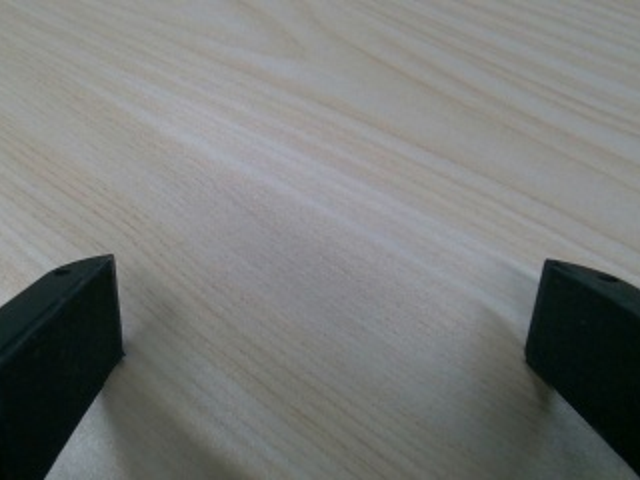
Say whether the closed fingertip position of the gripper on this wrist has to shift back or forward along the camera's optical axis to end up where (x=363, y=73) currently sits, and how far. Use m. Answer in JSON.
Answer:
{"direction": "forward", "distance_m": 0.028}

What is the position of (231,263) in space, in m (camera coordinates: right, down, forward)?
(-0.022, 0.006, 0.105)

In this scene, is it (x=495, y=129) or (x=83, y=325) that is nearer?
(x=83, y=325)

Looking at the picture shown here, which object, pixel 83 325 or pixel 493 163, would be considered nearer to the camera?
pixel 83 325

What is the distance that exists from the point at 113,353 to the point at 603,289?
0.090 m

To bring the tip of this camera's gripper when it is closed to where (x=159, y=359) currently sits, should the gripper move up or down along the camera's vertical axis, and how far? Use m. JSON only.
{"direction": "down", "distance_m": 0.020}

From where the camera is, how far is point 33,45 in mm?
135

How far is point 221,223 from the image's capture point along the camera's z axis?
11.0cm

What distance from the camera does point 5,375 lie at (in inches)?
1.89

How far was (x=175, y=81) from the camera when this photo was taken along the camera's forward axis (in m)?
0.133

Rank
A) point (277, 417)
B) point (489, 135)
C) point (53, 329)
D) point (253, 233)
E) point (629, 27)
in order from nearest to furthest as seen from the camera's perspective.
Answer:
point (53, 329) < point (277, 417) < point (253, 233) < point (489, 135) < point (629, 27)

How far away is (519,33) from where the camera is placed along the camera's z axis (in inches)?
6.09

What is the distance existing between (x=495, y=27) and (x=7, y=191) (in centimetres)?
16.3

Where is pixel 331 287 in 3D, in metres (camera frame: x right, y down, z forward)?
(0.002, 0.011, 0.105)

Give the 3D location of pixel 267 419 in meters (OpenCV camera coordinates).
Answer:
(-0.011, 0.037, 0.089)

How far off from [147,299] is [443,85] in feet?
0.358

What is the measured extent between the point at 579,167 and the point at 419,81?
5.2 cm

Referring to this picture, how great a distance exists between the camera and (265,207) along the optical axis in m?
0.114

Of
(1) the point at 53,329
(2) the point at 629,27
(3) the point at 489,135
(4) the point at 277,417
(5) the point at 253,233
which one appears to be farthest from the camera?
(2) the point at 629,27

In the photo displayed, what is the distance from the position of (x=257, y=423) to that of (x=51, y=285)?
0.160 feet

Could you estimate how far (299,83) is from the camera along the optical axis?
0.136m

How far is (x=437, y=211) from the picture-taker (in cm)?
11.8

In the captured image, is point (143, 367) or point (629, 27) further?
point (629, 27)

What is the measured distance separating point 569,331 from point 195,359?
73mm

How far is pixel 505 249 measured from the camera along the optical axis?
0.377 ft

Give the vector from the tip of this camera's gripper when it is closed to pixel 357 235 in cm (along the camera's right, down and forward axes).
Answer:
(1.1, -0.8, 0.0)

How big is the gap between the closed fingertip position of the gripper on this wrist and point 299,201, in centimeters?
1.8
